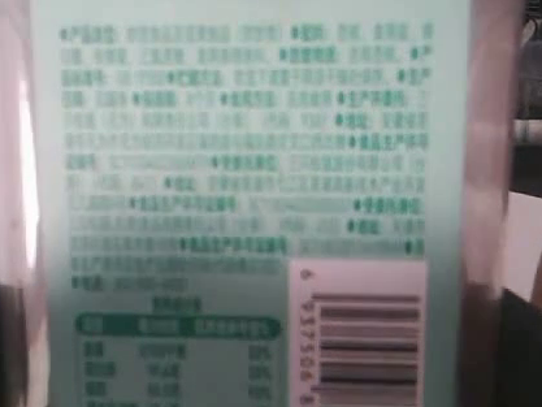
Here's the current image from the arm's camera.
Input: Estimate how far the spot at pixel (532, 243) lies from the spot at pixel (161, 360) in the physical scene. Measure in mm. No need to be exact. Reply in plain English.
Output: I'd say 565 millimetres.
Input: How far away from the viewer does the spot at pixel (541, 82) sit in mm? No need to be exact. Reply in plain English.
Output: It's about 2156 millimetres away.
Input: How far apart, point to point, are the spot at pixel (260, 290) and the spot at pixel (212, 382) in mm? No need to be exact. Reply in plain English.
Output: 11 millimetres or so.
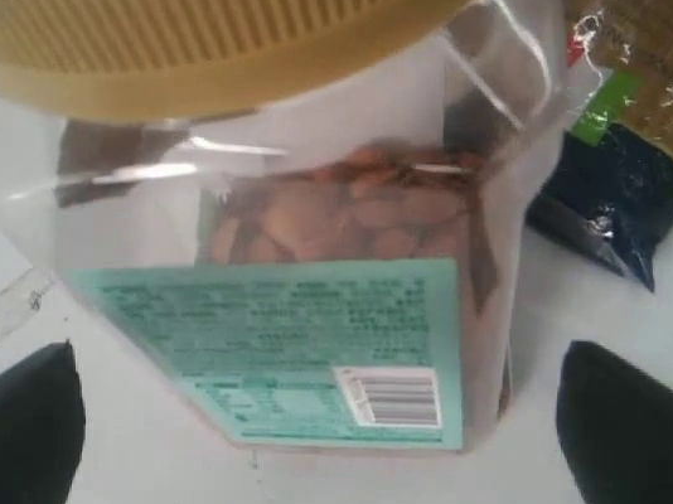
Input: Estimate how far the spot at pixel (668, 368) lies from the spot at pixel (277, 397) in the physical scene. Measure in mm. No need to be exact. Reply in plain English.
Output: I'd say 118 millimetres.
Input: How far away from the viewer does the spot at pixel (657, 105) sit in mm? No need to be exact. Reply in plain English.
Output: It's about 201 millimetres away.
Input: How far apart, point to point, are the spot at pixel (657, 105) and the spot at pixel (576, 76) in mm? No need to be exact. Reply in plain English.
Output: 26 millimetres or so.
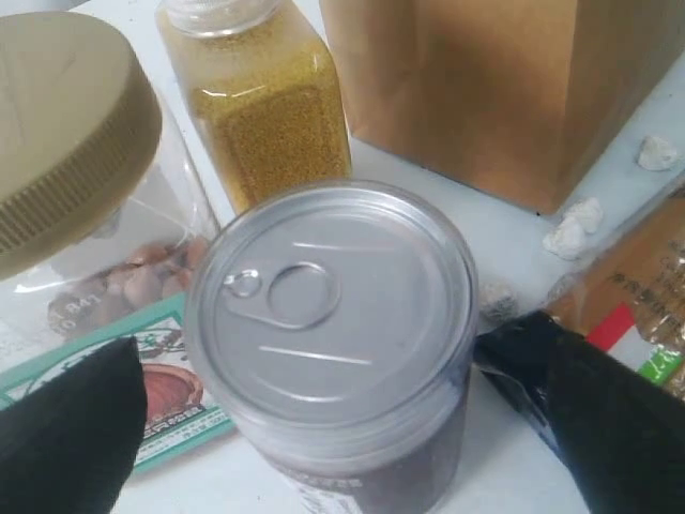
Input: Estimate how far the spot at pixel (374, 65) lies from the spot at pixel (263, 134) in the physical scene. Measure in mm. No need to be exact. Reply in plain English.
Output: I'd say 118 millimetres.
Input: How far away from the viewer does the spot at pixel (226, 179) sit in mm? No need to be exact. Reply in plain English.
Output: It's about 198 millimetres away.
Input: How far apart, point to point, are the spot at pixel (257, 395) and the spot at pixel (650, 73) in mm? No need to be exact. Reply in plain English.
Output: 291 millimetres or so.
